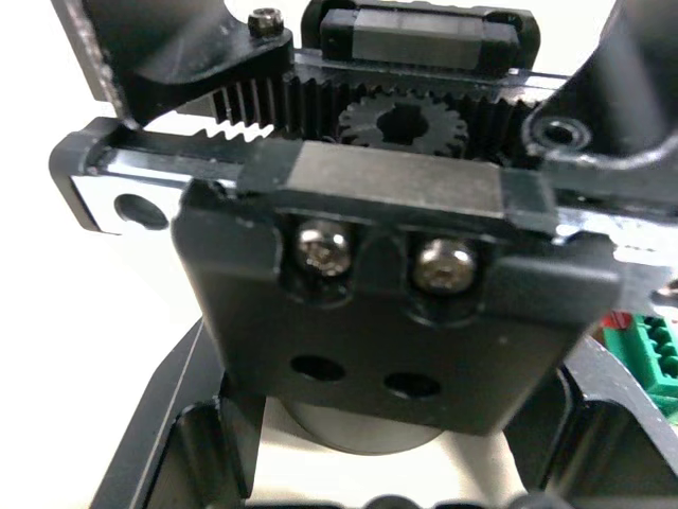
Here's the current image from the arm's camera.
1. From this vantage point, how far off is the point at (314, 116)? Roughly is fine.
Approximately 6 cm
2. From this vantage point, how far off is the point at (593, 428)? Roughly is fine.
Approximately 6 cm
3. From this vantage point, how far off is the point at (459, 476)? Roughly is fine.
Approximately 8 cm
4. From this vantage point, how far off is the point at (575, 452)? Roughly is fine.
Approximately 6 cm
